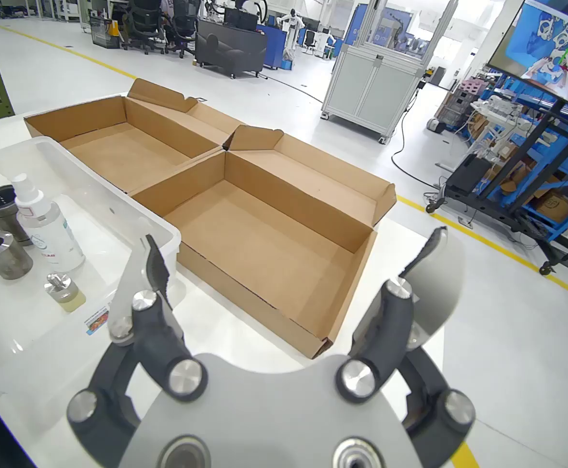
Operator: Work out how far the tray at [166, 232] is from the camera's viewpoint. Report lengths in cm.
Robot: Its depth is about 26 centimeters.
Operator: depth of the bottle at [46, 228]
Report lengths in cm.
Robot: Looks like 24 centimeters.
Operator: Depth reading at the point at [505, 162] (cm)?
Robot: 168 centimeters, roughly.
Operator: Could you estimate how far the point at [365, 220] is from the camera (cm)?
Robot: Depth: 44 centimeters.
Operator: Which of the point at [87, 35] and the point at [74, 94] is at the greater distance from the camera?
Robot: The point at [87, 35] lies farther out.
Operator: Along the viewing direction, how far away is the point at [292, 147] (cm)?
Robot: It's 61 centimeters away.
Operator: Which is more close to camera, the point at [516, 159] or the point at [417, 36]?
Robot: Going with the point at [516, 159].
